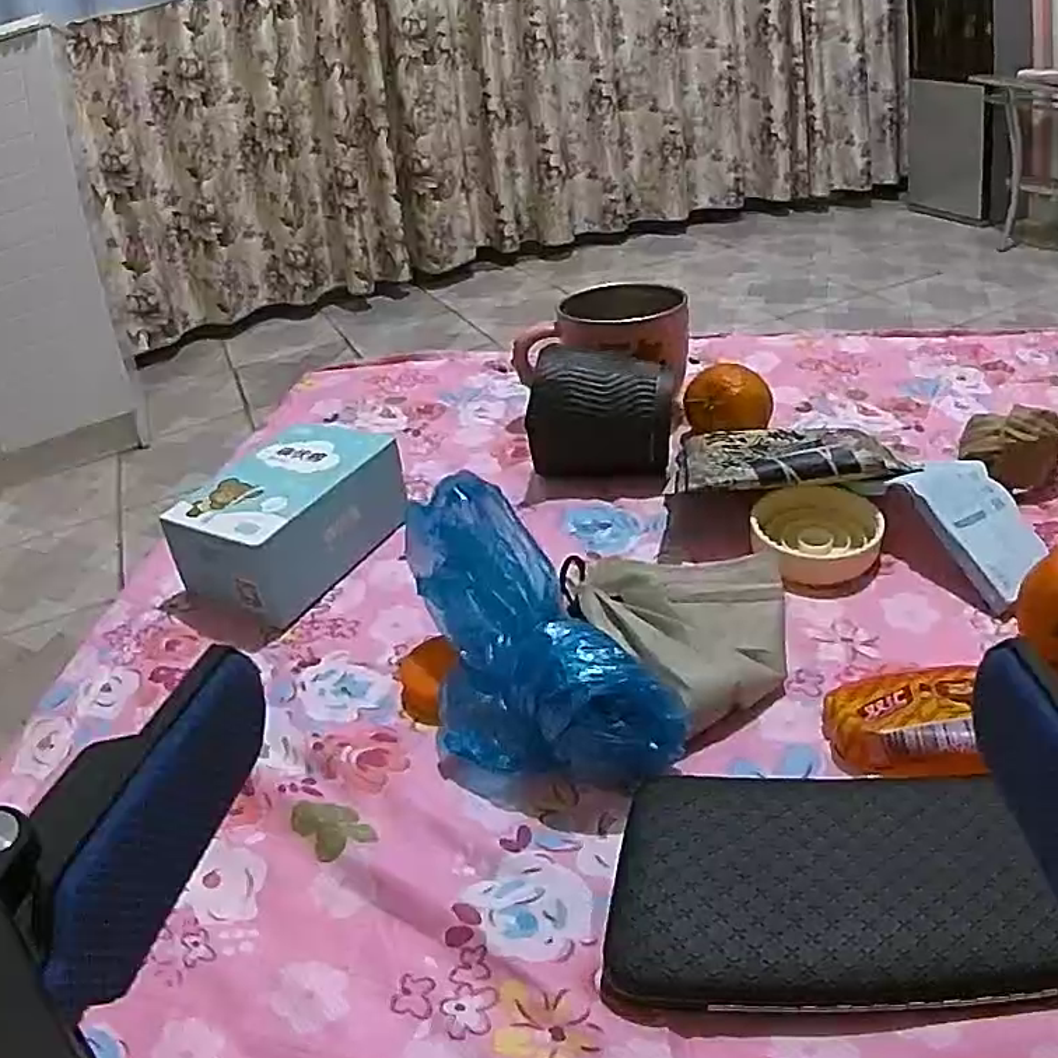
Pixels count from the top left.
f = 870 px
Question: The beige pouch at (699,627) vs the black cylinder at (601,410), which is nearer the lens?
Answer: the beige pouch

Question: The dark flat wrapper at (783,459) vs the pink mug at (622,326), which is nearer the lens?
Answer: the dark flat wrapper

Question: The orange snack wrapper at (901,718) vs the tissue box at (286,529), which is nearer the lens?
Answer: the orange snack wrapper

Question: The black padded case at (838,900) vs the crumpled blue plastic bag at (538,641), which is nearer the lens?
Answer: the black padded case

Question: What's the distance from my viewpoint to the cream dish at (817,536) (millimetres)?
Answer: 391 millimetres

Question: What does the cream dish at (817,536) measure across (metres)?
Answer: 0.06 metres

